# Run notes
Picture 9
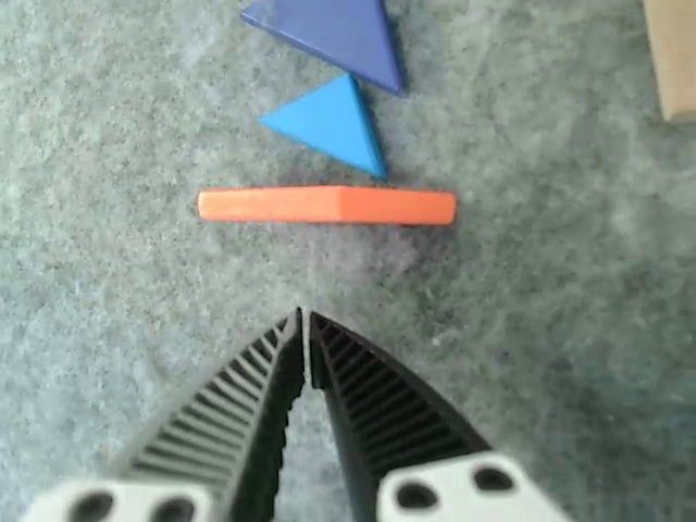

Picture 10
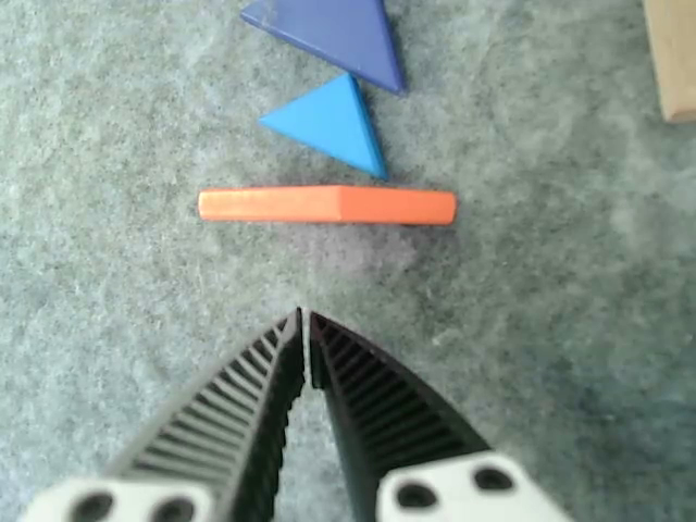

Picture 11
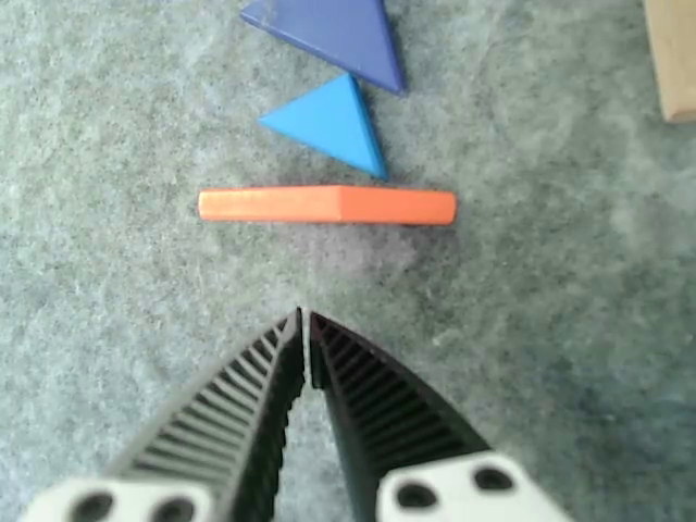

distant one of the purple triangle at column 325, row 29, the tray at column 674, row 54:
purple triangle
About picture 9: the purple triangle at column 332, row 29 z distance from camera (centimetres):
16.6
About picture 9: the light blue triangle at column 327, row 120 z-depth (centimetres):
16.6
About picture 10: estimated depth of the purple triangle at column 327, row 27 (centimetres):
16.7
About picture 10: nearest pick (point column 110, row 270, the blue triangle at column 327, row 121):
blue triangle at column 327, row 121
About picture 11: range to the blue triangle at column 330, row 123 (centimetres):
16.5
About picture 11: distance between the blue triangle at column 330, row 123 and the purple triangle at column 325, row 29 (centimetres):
3.2
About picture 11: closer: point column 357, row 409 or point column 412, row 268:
point column 357, row 409
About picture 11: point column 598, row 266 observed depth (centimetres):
14.3
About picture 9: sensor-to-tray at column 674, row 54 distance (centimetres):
12.7
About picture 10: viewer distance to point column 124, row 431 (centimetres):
20.4
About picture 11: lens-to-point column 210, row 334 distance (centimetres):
19.0
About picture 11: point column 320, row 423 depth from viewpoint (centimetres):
17.4
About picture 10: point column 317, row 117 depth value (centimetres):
16.7
